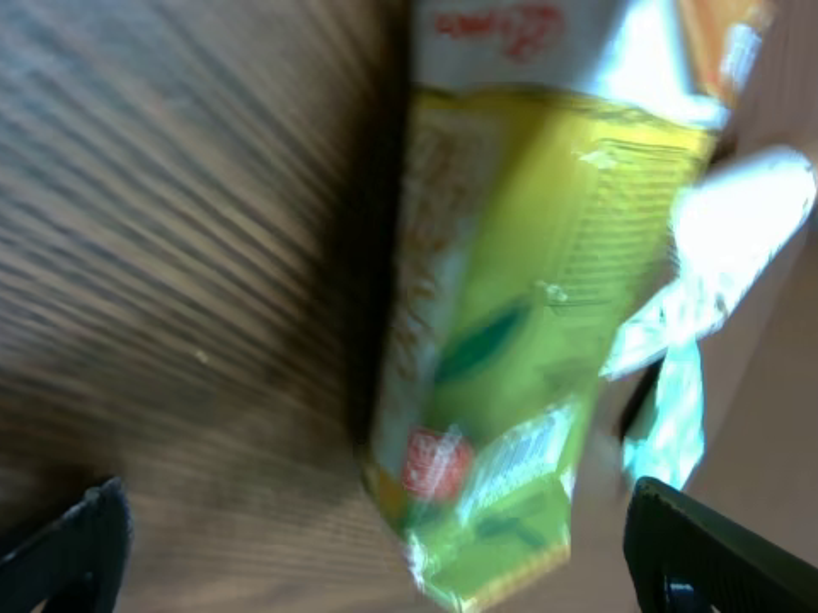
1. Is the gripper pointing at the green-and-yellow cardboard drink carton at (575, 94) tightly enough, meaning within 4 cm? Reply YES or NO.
NO
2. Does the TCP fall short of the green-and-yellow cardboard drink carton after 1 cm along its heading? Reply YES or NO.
YES
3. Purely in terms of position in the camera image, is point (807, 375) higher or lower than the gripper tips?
higher
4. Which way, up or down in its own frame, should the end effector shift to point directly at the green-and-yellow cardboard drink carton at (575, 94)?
up
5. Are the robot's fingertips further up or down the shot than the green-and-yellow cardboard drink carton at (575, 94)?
down
